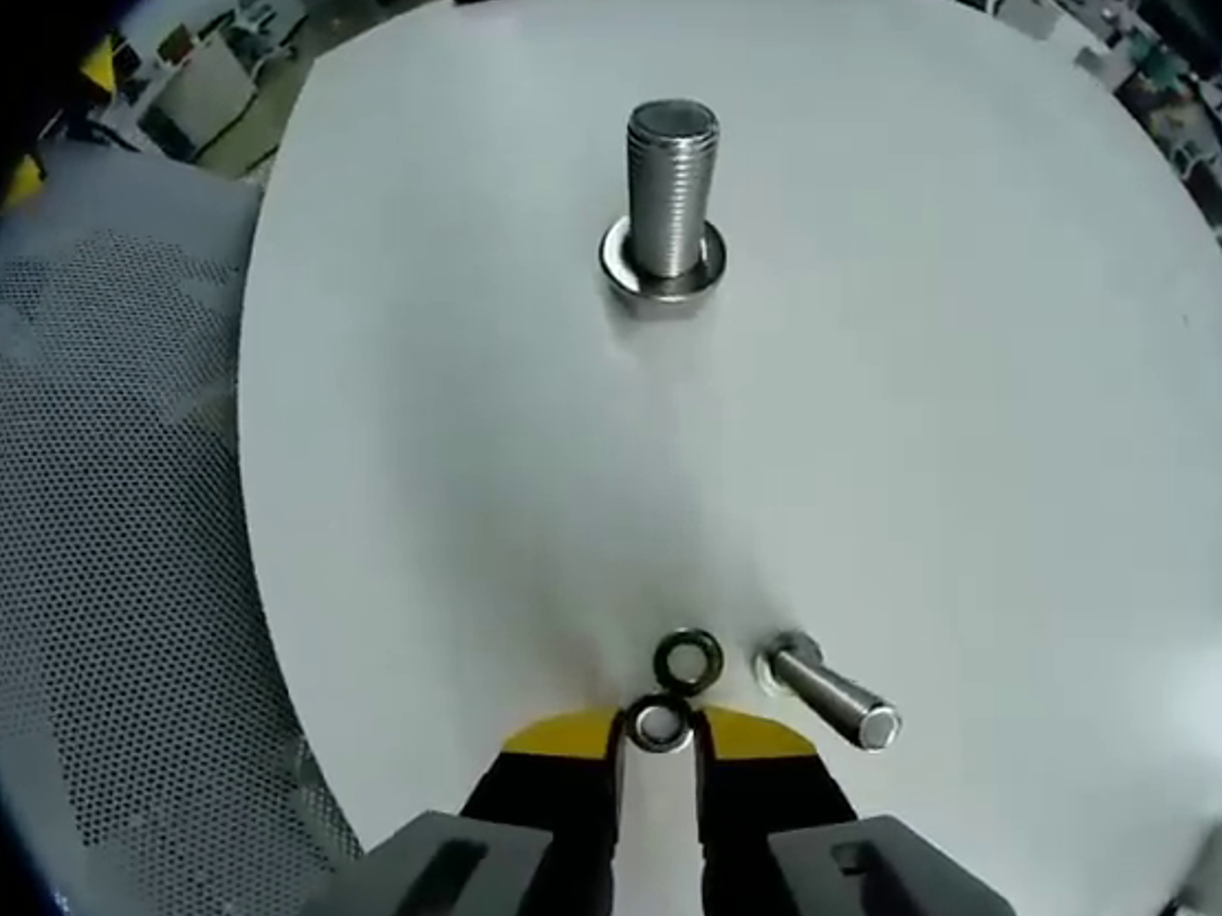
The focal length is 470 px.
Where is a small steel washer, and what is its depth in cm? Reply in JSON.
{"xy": [690, 637], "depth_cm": 12.1}
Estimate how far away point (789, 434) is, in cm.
12.8
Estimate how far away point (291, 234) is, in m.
0.141
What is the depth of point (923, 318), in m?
0.133
